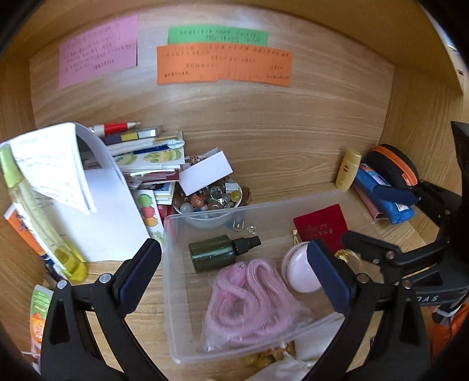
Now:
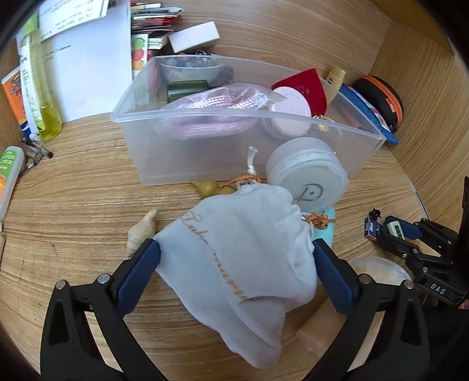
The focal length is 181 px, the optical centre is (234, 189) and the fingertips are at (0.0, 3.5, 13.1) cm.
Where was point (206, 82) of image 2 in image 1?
[228, 240]
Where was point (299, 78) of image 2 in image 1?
[319, 215]
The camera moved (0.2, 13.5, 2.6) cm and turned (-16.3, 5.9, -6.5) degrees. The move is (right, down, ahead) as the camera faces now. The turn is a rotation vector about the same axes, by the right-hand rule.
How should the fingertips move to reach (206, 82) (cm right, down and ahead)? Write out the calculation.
Same point in image 1: (228, 240)
Lens distortion: too large to triangulate
Depth: about 19.9 cm
Right of the camera: about -3.6 cm
Down from the camera: about -13.6 cm
Offset = (right, down, depth) - fingertips = (-3.6, -13.6, 19.9) - (0.0, 3.5, 13.1) = (-3.6, -17.1, 6.8) cm
Between the fingers? no
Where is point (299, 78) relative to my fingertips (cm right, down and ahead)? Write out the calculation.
Same point in image 1: (319, 215)
Lens distortion: too large to triangulate
Depth: about 20.0 cm
Right of the camera: about 8.8 cm
Down from the camera: about -15.1 cm
Offset = (right, down, depth) - fingertips = (8.8, -15.1, 20.0) - (0.0, 3.5, 13.1) = (8.8, -18.6, 6.9) cm
Between the fingers? no
